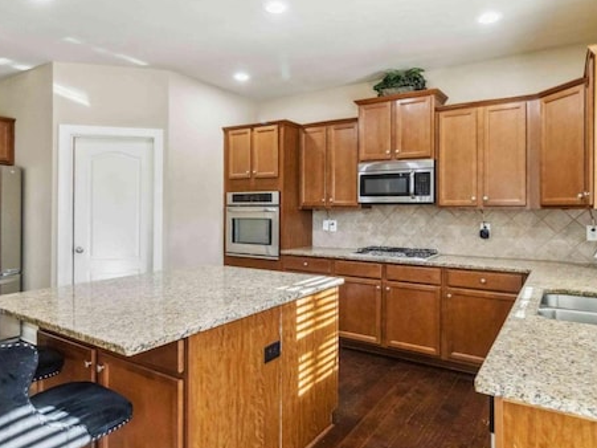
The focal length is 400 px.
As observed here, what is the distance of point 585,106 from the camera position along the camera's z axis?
8.81ft

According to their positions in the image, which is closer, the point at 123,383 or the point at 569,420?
the point at 569,420

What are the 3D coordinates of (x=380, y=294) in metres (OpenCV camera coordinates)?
(0.72, 0.62, 3.57)

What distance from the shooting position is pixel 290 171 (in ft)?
14.1

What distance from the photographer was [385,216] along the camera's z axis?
13.7ft

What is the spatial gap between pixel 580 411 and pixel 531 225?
2922mm

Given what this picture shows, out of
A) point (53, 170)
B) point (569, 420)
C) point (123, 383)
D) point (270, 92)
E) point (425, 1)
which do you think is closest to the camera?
point (569, 420)

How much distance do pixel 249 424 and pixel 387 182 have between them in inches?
100

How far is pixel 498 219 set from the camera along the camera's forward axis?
11.8 ft

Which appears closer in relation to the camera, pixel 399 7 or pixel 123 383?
pixel 123 383

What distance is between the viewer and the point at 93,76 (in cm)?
384

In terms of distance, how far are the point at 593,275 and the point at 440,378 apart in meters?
1.32

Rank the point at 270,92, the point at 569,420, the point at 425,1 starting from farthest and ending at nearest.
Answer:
the point at 270,92, the point at 425,1, the point at 569,420

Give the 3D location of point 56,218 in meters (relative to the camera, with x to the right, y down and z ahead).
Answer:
(-2.27, -0.06, 3.82)

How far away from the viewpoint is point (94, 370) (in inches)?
69.2

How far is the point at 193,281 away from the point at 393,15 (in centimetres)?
224

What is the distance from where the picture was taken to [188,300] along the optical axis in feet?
6.10

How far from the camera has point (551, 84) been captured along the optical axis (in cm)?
336

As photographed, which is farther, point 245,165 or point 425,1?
point 245,165

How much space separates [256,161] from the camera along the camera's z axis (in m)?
4.34

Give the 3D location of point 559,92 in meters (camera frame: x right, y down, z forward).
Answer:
(1.88, -0.95, 2.89)

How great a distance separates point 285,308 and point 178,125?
2.75 m

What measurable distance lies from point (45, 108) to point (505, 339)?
4.22 metres
